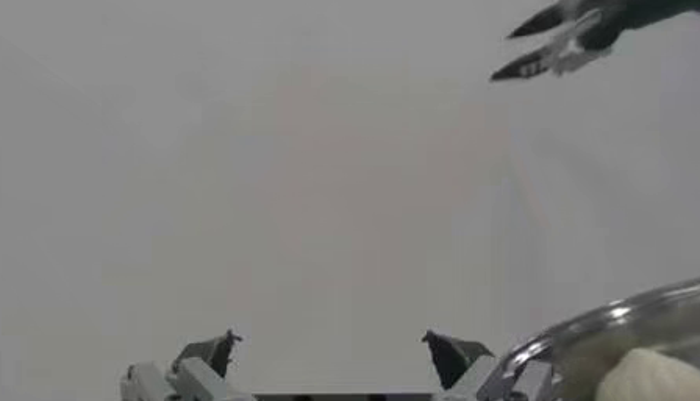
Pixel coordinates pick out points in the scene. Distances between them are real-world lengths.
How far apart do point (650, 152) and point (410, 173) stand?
0.328 m

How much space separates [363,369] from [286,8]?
0.458 m

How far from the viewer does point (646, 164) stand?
2.338 ft

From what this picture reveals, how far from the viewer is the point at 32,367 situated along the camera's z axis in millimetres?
561

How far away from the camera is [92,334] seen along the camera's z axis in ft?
1.890

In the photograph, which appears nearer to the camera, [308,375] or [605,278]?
[308,375]

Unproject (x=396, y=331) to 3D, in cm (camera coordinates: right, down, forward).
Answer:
(5.6, 16.2, 63.5)

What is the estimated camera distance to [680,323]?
1.390ft

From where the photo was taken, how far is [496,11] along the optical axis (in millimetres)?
699

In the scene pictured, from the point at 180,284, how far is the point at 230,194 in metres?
0.125

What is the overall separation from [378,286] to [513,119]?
278 mm

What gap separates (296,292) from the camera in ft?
2.035

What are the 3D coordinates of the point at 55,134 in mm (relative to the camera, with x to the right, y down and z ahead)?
(-353, -79, 589)

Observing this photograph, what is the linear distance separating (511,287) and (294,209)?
0.291 m

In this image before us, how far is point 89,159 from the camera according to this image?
1.949 ft

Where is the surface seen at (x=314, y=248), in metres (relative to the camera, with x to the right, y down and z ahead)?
(-0.044, 0.060, 0.629)

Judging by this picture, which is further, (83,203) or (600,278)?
(600,278)

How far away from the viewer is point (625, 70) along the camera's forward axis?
724mm

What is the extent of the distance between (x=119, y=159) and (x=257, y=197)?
17.2 cm

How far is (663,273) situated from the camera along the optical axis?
2.288 feet

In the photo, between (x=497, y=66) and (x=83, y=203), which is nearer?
(x=83, y=203)
